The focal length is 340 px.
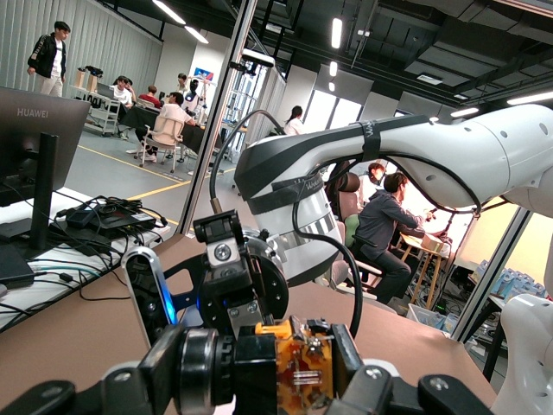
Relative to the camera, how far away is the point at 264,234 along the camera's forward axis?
1.199ft

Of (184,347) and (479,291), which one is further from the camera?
(479,291)

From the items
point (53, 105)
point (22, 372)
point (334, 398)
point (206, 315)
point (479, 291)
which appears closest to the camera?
point (334, 398)

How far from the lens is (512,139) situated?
40.8cm

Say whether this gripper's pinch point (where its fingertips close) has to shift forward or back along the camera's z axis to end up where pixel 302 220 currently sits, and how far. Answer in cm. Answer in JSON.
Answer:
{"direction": "forward", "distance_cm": 26.4}

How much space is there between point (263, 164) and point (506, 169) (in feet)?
0.977

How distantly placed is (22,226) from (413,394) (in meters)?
1.260

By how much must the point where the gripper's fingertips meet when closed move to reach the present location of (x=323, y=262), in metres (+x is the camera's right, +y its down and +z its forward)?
(0.067, 0.003, 0.262)

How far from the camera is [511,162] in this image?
1.329ft

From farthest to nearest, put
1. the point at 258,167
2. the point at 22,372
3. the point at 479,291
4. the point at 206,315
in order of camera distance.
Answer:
the point at 479,291 > the point at 22,372 > the point at 258,167 > the point at 206,315

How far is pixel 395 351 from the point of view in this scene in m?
1.111

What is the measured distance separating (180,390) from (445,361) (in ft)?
4.204

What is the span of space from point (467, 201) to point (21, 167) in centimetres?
111.2

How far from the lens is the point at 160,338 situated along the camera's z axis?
0.143m

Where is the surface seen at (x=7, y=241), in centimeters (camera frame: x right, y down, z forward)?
(-78.9, 8.9, 96.3)

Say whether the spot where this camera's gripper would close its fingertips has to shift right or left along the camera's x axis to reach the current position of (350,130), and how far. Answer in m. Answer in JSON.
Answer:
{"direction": "right", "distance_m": 0.101}

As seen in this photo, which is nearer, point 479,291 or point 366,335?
point 366,335

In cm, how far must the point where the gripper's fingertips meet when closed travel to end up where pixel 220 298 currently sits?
11.4

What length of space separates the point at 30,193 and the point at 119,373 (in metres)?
1.165

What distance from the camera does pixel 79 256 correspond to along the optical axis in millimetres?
1025

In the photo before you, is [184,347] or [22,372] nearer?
[184,347]

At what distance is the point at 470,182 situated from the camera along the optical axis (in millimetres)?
406

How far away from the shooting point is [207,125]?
4.229 feet

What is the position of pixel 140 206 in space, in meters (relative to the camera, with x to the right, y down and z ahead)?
(-0.594, -0.020, 1.427)

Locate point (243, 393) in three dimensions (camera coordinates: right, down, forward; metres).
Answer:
(-0.014, 0.070, 0.127)

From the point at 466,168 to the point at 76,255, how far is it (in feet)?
3.515

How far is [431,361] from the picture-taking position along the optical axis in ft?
3.678
